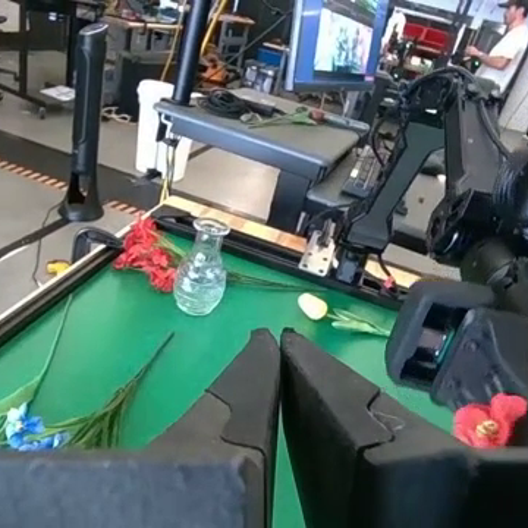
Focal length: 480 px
How should the jaws travel relative to themselves to get to the blue flower @ (22,424), in cm? Round it. Don't use digits.
Answer:
Left: nineteen centimetres, then down: twenty centimetres, then forward: twenty-three centimetres.
